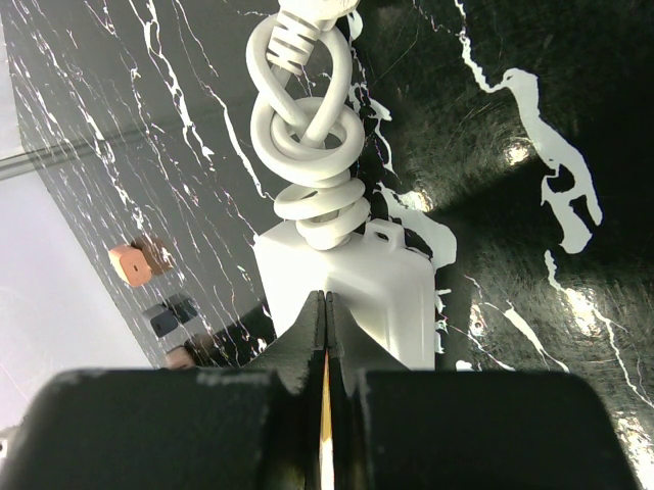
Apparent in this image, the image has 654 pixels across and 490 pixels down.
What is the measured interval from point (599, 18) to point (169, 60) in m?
0.21

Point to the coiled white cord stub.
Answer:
(307, 133)

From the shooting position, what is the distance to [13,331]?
2.508 ft

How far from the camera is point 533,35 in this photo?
0.09 meters

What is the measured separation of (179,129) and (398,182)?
0.17 m

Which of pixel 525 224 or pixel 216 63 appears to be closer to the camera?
pixel 525 224

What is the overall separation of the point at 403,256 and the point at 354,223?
2.2 centimetres

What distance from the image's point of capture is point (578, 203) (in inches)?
4.06

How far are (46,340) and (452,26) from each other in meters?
0.94

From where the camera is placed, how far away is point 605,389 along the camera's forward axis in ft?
0.40

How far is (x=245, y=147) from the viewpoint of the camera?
8.07 inches

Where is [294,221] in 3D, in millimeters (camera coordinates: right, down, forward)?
(-16, -13, 177)

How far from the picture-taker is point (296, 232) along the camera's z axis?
0.17 metres

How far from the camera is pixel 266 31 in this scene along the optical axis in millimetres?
125

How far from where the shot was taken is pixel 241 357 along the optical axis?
36.9 cm

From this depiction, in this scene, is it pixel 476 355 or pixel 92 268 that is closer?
pixel 476 355

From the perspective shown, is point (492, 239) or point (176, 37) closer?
point (492, 239)

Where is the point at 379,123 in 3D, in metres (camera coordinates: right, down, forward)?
(0.017, -0.044, 0.138)
